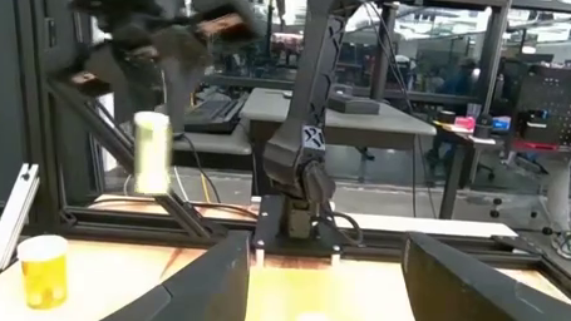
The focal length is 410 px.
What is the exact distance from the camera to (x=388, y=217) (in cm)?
73.0

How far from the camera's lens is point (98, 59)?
34.1cm

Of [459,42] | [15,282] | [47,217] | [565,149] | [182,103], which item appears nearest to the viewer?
[182,103]

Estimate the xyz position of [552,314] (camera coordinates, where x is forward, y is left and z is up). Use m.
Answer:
(0.060, -0.041, -0.024)

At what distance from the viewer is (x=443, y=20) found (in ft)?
11.213

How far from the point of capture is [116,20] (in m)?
0.324

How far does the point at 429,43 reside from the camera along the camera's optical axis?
3.450 metres

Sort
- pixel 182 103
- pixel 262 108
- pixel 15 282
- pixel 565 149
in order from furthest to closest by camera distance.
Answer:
pixel 565 149 → pixel 262 108 → pixel 15 282 → pixel 182 103

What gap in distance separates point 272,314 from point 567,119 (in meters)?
2.227

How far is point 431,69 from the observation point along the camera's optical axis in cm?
347.4

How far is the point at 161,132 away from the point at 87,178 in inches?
94.55

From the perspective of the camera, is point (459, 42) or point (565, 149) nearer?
point (565, 149)

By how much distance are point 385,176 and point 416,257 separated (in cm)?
352.2

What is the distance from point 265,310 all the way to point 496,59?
11.703 feet

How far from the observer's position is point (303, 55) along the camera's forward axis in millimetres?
547

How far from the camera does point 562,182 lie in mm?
2688

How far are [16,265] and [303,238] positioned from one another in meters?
0.363

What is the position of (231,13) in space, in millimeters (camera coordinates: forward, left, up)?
(324, 42, 115)

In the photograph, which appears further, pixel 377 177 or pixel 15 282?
pixel 377 177

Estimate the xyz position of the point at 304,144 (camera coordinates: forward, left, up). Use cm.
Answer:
(53.3, -2.5, 2.0)

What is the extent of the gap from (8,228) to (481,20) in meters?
3.723

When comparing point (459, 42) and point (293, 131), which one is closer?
point (293, 131)

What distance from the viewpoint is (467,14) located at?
11.146 feet
